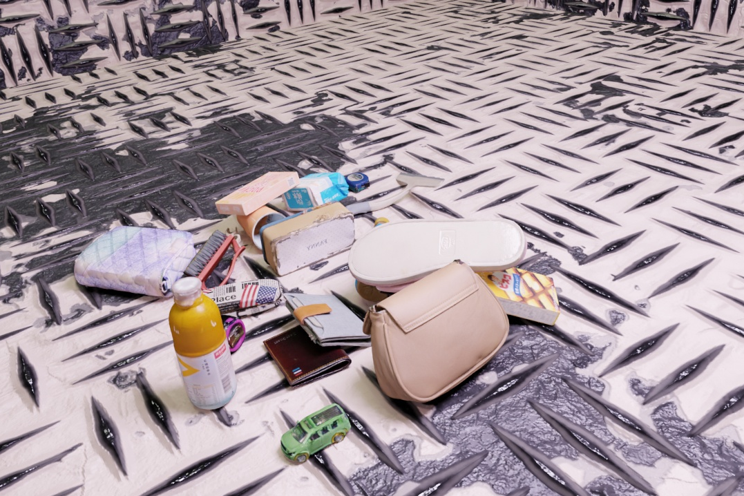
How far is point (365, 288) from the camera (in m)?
1.08
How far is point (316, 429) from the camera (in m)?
0.77
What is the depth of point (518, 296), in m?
0.96
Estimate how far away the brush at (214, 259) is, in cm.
112.3
